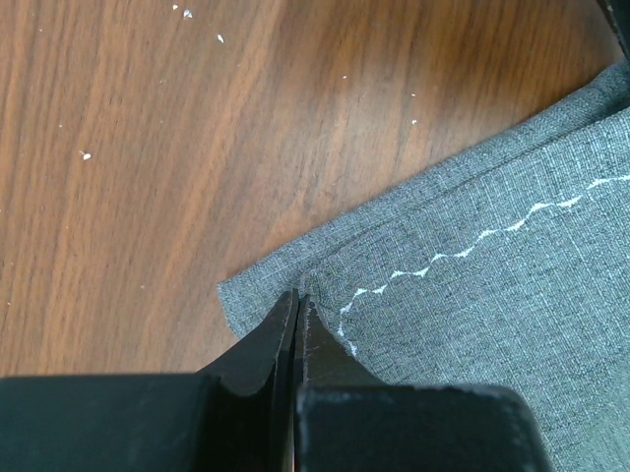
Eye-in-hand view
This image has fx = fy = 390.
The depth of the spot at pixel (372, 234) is 16.9 centimetres.
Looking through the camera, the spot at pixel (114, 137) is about 18.2 centimetres away.
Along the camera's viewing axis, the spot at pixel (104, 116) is 18.2 centimetres out.
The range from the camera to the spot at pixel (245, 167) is 17.9 centimetres.
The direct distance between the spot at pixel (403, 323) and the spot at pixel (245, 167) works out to 10.1 centimetres.
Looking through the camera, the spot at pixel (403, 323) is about 17.1 centimetres away.
